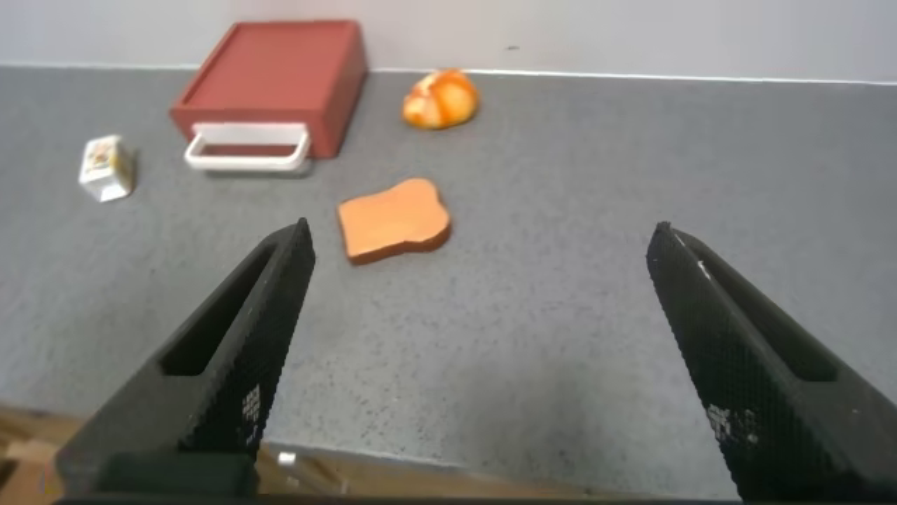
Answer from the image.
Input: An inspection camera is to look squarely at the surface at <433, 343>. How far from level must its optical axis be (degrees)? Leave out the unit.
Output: 90
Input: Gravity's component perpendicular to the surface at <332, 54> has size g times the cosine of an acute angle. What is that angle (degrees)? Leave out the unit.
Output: 4
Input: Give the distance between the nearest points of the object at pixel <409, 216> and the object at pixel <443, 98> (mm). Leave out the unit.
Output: 113
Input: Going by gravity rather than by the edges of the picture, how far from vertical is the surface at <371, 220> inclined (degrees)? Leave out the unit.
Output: 88
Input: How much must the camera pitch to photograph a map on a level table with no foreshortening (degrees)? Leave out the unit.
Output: 37
